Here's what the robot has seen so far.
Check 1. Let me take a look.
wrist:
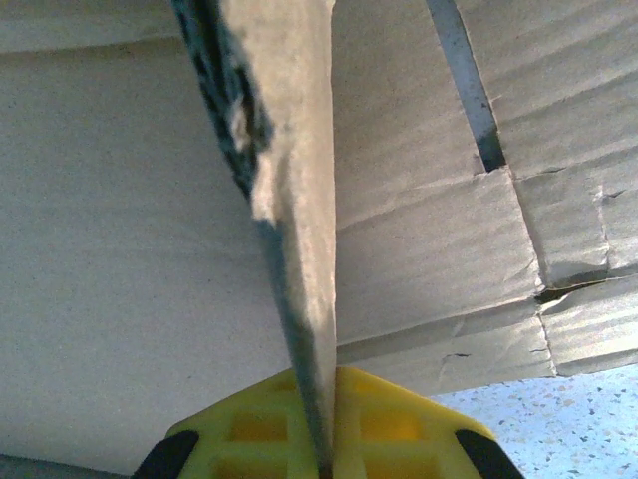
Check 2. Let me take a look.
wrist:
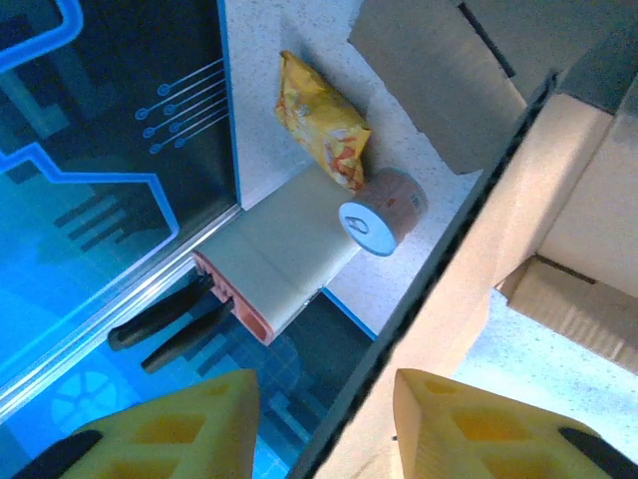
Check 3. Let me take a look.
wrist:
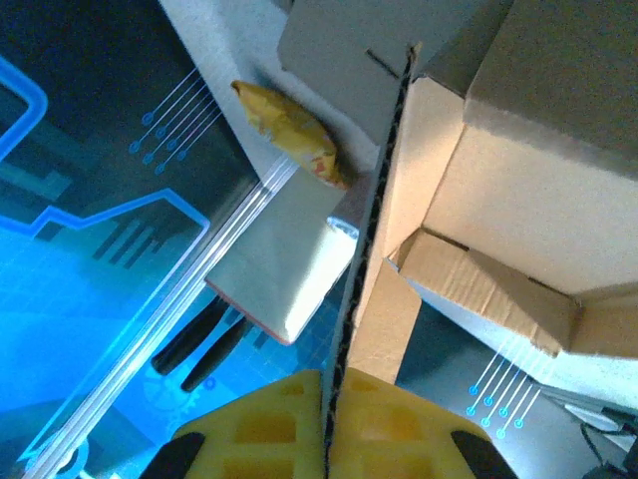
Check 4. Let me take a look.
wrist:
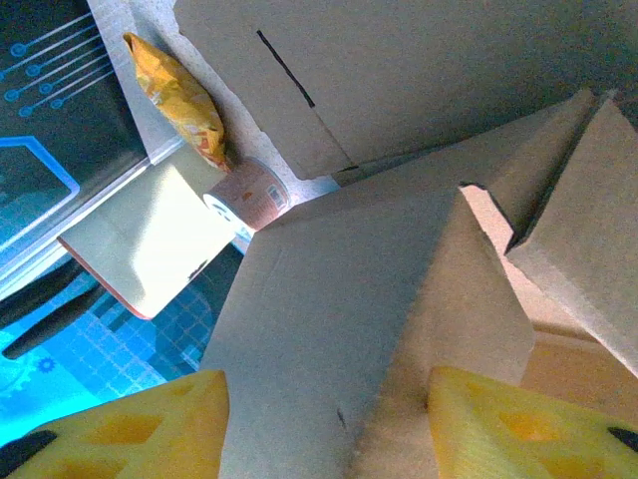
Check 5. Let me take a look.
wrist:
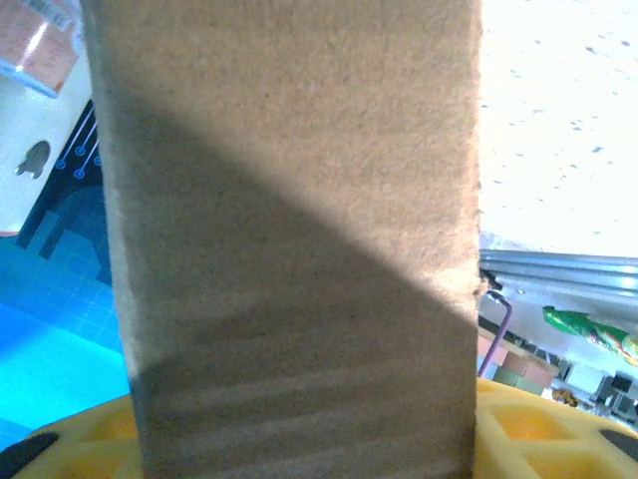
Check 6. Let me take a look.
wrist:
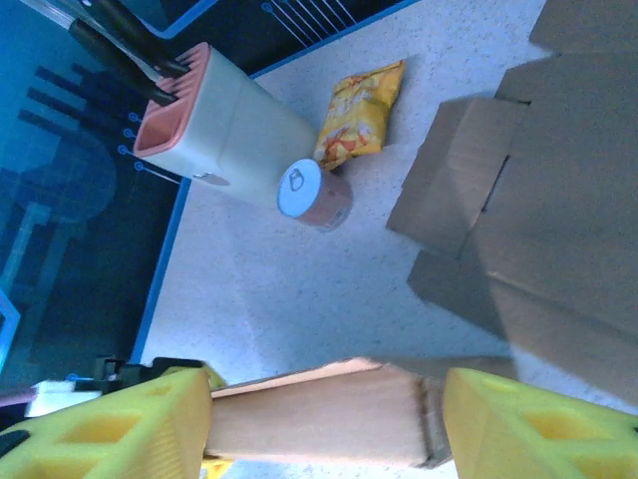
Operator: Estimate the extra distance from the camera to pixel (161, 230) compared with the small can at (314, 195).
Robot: 15.5 inches.
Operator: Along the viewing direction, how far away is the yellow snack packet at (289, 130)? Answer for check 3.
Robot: 14.4 inches.
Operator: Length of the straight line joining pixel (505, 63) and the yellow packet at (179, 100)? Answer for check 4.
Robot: 11.7 inches.
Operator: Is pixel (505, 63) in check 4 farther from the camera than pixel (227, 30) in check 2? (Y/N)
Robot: N.
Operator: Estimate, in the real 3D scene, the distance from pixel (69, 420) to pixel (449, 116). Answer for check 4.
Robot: 7.8 inches.
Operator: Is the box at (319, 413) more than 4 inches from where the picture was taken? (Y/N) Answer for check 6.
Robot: Y.
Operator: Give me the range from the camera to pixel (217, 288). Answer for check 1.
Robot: 6.9 inches.
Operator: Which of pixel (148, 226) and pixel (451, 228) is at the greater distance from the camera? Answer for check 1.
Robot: Pixel (148, 226).
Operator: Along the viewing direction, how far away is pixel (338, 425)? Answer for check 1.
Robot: 2.6 inches.
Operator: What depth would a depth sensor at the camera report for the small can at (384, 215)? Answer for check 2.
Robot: 15.3 inches.
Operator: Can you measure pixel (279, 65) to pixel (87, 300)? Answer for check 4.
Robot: 14.2 inches.
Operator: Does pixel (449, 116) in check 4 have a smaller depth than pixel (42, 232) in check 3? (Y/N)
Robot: Y.
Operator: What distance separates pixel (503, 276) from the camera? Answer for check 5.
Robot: 16.6 inches.
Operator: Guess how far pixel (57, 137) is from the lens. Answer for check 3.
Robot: 16.7 inches.
